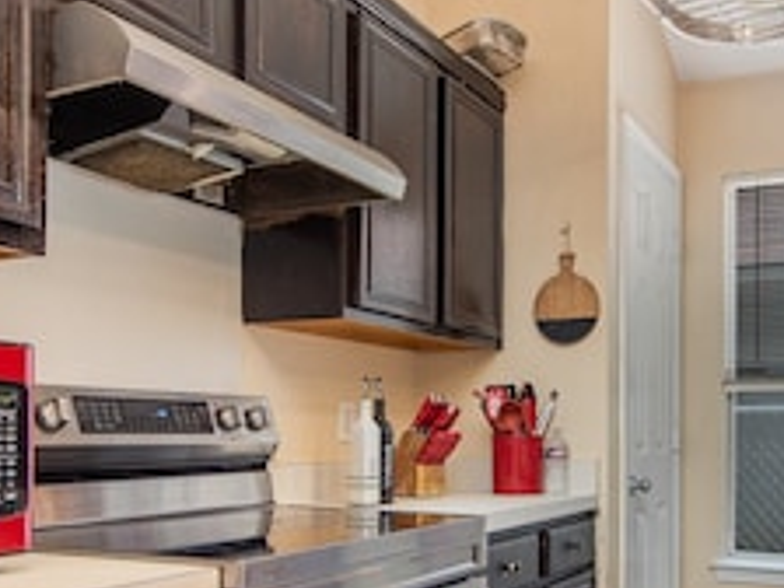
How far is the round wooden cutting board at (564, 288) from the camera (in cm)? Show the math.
Endpoints: (568, 225), (566, 346)
True size ≈ 38.8 cm
Size in pixels = √((568 - 566)² + (346 - 225)²) = 121 px
Focal length ≈ 920 px
Distance from the camera = focal length × true size / size in pixels = 920 × 38.8 / 121 = 295.0 cm
